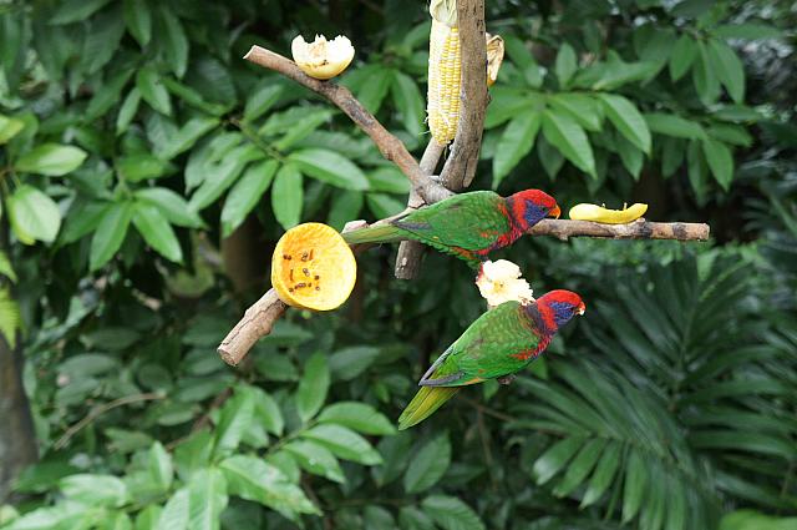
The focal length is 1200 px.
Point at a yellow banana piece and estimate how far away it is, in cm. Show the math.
Position in the image: (608, 213)
Opposite edges: (568, 213), (644, 213)
Size in pixels = 644 - 568 = 76 px
True size ≈ 9.3 cm
Distance = focal length · true size / size in pixels = 1200 · 9.3 / 76 = 146.8 cm
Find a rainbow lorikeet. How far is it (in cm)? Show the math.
Position in the image: (465, 222)
Opposite edges: (348, 240), (557, 210)
Size in pixels = √((557 - 348)² + (240 - 210)²) = 211 px
True size ≈ 25.4 cm
Distance = focal length · true size / size in pixels = 1200 · 25.4 / 211 = 144.5 cm
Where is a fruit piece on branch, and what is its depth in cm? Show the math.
Position in the image: (313, 267)
Opposite edges: (292, 228), (336, 307)
Size in pixels = √((336 - 292)² + (307 - 228)²) = 90 px
True size ≈ 10.6 cm
Distance = focal length · true size / size in pixels = 1200 · 10.6 / 90 = 141.3 cm
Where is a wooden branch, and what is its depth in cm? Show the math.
Position in the image: (359, 117)
Opposite edges: (252, 48), (448, 195)
Size in pixels = √((448 - 252)² + (195 - 48)²) = 245 px
True size ≈ 31.7 cm
Distance = focal length · true size / size in pixels = 1200 · 31.7 / 245 = 155.3 cm
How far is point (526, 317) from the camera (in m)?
1.469
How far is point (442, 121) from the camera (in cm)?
161.2
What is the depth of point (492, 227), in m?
1.452
